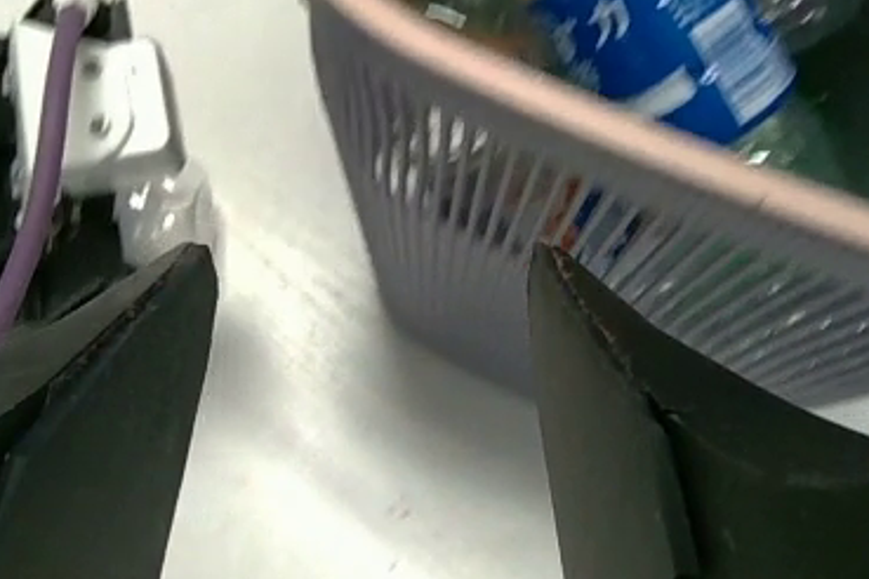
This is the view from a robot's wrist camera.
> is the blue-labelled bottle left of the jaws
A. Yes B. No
B.
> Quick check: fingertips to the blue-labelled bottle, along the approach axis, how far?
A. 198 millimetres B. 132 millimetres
B.
